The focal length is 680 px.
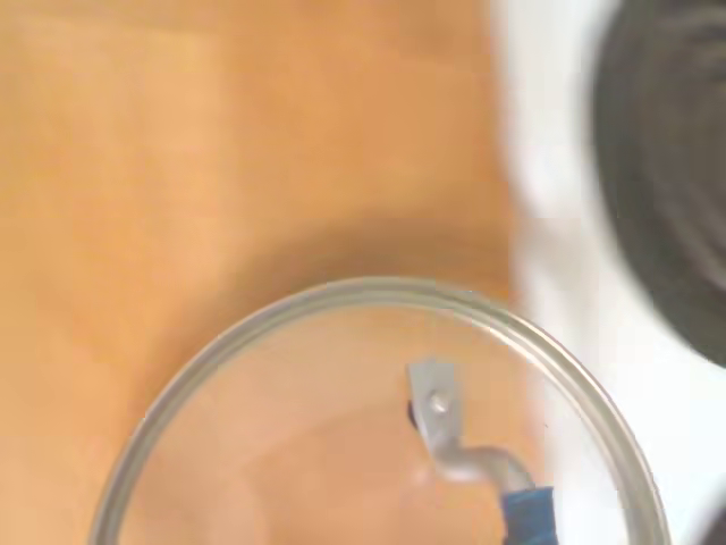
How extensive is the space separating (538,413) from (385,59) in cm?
15.1

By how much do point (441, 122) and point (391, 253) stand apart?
0.183 ft

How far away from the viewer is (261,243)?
239mm

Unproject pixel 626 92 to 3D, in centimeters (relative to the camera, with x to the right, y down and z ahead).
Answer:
(11.0, -8.0, 29.7)

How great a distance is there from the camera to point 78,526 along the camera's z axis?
22.8 centimetres

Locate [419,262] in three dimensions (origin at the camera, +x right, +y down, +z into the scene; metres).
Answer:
(0.018, -0.005, 0.258)

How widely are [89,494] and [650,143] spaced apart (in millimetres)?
263

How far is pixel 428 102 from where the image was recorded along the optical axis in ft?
0.857

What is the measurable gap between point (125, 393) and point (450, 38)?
0.178 metres

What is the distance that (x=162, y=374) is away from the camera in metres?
0.236

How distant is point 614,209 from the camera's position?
29.2cm

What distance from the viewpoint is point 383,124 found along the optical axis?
254mm

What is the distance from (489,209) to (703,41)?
0.452ft

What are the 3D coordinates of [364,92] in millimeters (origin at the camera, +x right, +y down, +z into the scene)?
(-3, -68, 251)

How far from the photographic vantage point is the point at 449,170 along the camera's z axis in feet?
0.868

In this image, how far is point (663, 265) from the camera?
0.981ft

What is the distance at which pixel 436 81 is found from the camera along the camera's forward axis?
0.863ft

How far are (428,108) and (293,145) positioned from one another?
56 mm
